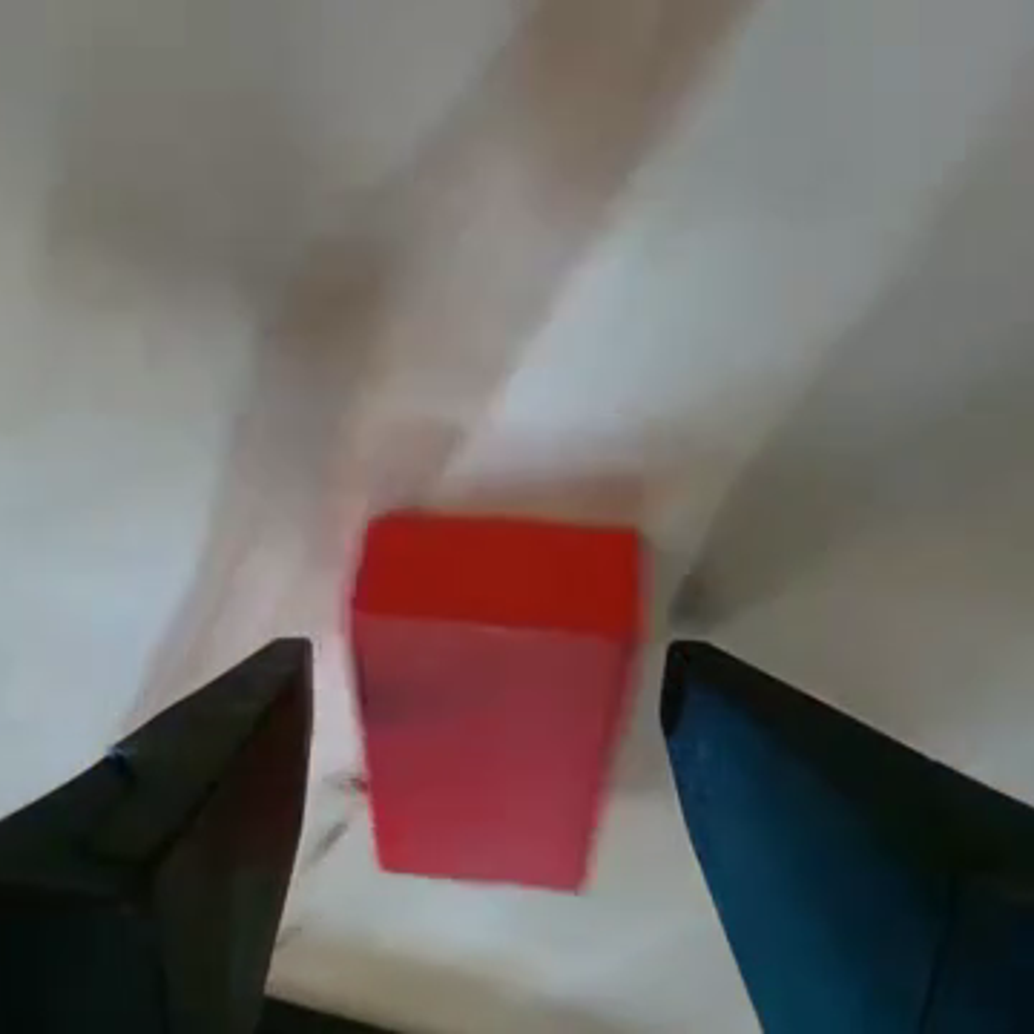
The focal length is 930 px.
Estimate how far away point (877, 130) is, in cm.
6.8
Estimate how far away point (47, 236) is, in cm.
8.4
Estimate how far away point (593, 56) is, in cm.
6.7
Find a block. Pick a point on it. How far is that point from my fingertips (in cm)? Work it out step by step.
Where the fingertips would meet: pixel (506, 688), depth ≈ 11.0 cm
Block: pixel (483, 690), depth ≈ 10.2 cm
Ahead = object depth − fingertip depth = 10.2 − 11.0 = -0.8 cm
Right of the fingertips ≈ -0.3 cm
Down from the fingertips ≈ -0.1 cm
Straight-line distance = √(ahead² + right² + down²) = √((-0.8)² + (-0.3)² + (-0.1)²) = 0.9 cm
